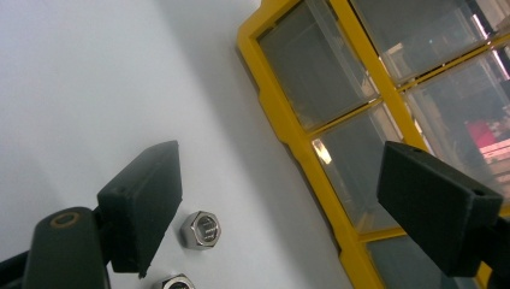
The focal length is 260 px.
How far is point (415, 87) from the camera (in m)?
0.22
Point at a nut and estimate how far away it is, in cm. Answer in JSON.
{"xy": [201, 230], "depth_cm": 16.9}
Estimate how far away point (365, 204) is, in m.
0.26
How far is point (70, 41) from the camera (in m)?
0.16
